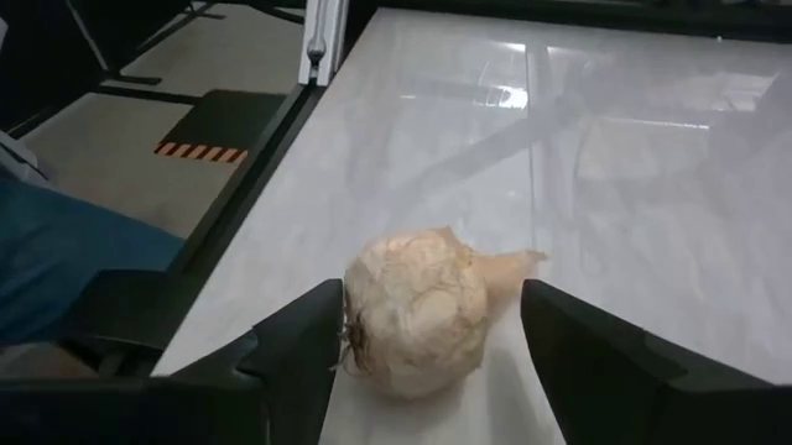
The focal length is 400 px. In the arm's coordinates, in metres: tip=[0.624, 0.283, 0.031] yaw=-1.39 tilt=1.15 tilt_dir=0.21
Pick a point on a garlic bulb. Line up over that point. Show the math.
Garlic bulb: at (433, 289)
Spot straight below the gripper: (438, 293)
Gap right in the image ≈ -0.001 m
Gap up in the image ≈ -0.012 m
Image right, in the arm's axes = (cos(yaw), sin(yaw)) = (cos(-1.39), sin(-1.39)) = (0.180, -0.984)
Image up, in the arm's axes = (-sin(yaw), cos(yaw)) = (0.984, 0.180)
Move = gap right × image right + gap up × image up = -0.001 × (0.180, -0.984) + (-0.012) × (0.984, 0.180) = (-0.012, -0.001) m
Target = tip + move = (0.624, 0.283) + (-0.012, -0.001) = (0.612, 0.282) m
Distance to move = √((-0.012)² + (-0.001)²) = 0.012 m
Already lined up (within 0.02 m)? 0.012 < 0.02, so yes
